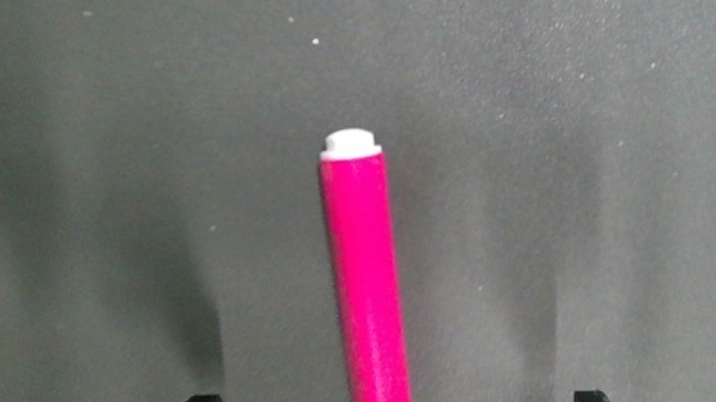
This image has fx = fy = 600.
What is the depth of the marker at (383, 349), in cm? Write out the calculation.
Real size ≈ 1.5 cm
Edge pixels: (347, 353), (404, 347)
Size in the image = √((404 - 347)² + (353 - 347)²) = 57 px
Distance from the camera = focal length × real size / size in the image = 600 × 1.5 / 57 = 15.8 cm
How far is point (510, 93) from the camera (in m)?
0.154
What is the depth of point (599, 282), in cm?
16.3
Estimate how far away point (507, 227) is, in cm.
16.0
